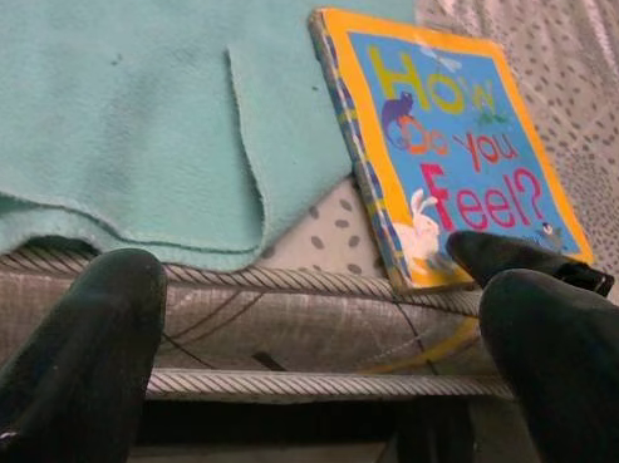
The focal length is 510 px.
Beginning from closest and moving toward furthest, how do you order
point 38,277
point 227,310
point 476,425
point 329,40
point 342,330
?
point 38,277 → point 227,310 → point 342,330 → point 329,40 → point 476,425

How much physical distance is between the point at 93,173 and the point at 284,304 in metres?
0.107

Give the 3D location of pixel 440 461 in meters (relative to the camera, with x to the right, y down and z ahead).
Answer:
(0.101, 0.178, 0.386)

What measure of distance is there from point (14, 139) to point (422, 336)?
227 mm

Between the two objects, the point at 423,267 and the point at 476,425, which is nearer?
the point at 423,267

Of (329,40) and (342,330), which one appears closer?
(342,330)

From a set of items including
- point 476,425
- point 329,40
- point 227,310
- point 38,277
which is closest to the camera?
point 38,277

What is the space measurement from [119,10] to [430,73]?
0.666ft

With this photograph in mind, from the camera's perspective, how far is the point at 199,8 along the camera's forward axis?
11.47 inches

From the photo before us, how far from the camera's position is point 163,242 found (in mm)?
221

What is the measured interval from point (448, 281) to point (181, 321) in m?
0.144

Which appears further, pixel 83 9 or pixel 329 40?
pixel 329 40

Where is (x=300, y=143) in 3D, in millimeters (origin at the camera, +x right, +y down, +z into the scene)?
(-5, -48, 279)

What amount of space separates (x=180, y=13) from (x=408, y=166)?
156mm

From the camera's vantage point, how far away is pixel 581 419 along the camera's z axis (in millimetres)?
71

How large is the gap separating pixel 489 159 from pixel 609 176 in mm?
135

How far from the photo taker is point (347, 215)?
11.23 inches

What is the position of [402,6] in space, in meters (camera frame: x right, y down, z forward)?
(0.068, -0.165, 0.382)

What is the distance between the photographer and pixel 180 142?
24.5 centimetres

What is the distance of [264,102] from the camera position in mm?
279

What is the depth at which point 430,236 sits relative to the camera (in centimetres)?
28.6

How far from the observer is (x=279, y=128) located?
276mm

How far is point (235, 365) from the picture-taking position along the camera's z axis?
0.889 ft
